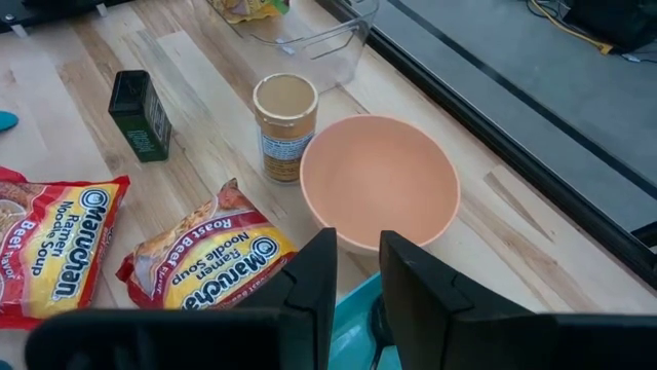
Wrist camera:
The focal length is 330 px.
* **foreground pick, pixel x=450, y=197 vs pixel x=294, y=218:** pixel x=450, y=197
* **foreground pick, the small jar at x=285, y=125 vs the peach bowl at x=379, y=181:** the small jar
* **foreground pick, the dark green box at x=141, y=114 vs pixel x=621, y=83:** the dark green box at x=141, y=114
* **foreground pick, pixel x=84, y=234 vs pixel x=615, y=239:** pixel x=84, y=234
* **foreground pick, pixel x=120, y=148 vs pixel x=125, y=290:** pixel x=125, y=290
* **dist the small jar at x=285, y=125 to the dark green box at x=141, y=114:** 144 mm
